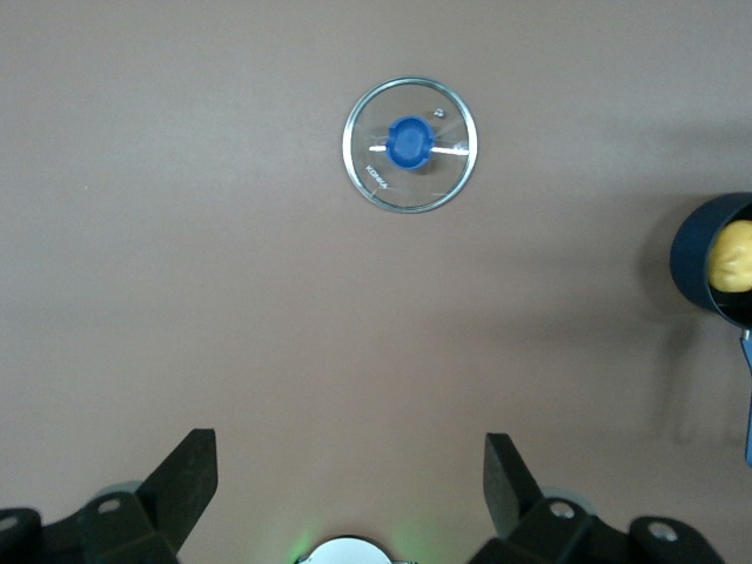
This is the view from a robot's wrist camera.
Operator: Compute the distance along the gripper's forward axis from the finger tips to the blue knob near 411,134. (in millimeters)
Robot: 388 millimeters
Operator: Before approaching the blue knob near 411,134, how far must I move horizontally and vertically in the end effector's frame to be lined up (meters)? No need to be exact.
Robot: right 0.05 meters, up 0.21 meters
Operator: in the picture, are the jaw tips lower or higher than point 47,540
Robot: higher
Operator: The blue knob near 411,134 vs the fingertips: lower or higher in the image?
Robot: higher
